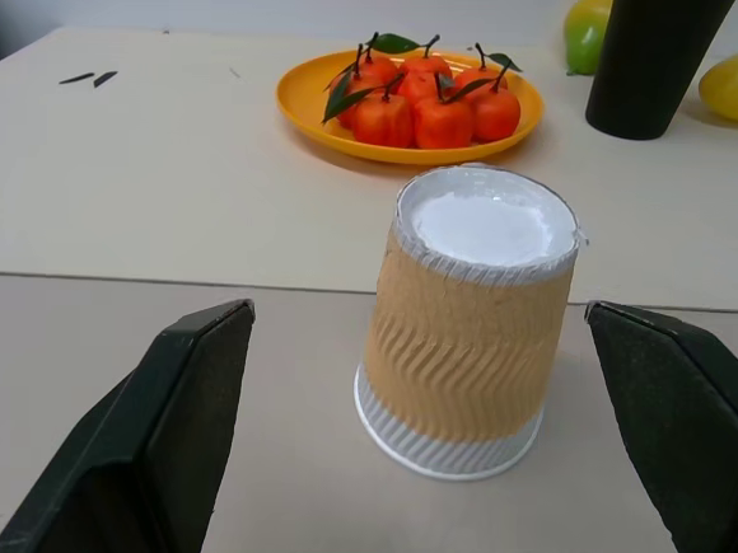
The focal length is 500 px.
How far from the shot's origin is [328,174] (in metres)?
0.32

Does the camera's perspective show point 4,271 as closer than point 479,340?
No

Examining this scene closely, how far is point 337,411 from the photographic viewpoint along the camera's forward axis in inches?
7.24

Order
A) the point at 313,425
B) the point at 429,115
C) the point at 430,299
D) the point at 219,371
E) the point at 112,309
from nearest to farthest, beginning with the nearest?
the point at 219,371, the point at 430,299, the point at 313,425, the point at 112,309, the point at 429,115

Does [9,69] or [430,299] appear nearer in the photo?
[430,299]

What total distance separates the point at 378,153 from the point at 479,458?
0.20 meters

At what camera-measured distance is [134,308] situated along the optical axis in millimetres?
224

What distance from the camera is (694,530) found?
0.07 metres

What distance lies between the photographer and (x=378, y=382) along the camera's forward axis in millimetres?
167

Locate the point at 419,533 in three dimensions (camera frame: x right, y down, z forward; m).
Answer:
(0.015, 0.079, 0.150)

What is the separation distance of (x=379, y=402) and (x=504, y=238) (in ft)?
0.23

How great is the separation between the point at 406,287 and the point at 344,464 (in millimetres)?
69

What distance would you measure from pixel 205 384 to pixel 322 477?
4.05 inches

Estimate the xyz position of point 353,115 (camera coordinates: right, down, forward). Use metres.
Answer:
(-0.010, -0.104, 0.323)

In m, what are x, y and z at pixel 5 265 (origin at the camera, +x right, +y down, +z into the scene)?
(-0.178, -0.006, 0.245)

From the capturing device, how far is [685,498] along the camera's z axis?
7.1cm

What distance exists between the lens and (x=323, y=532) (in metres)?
0.15

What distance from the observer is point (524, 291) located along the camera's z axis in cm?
12.9

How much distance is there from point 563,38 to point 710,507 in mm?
557

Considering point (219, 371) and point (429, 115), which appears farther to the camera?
point (429, 115)

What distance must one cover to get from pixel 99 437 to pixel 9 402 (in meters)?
0.16

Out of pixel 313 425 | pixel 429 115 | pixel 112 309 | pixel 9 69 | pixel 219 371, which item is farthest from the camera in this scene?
pixel 9 69

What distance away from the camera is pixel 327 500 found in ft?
0.52
